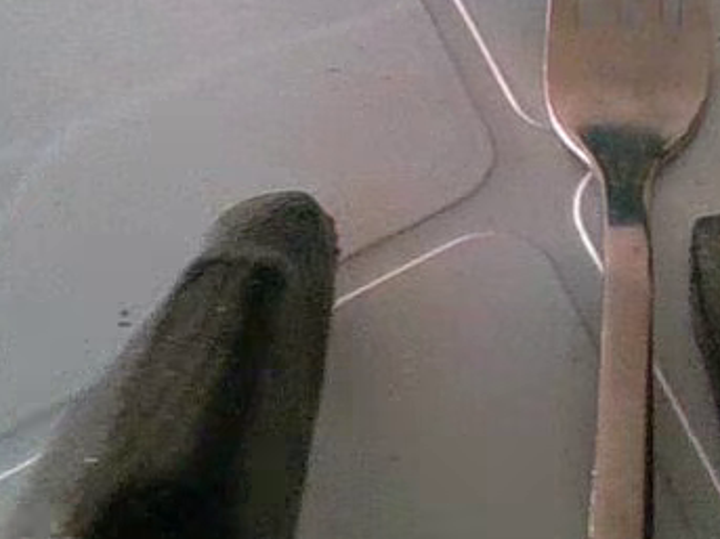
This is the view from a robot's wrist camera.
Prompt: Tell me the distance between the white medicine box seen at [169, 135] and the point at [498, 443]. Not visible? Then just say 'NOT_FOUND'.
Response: NOT_FOUND

Prompt: At which pixel can you see a fork, and how far away, in inches? Not visible? Then just say 'NOT_FOUND'.
Response: [624, 55], 4.6 inches

Prompt: Can you tell how far the point at [349, 3] is from the camera?
Response: 5.3 inches.

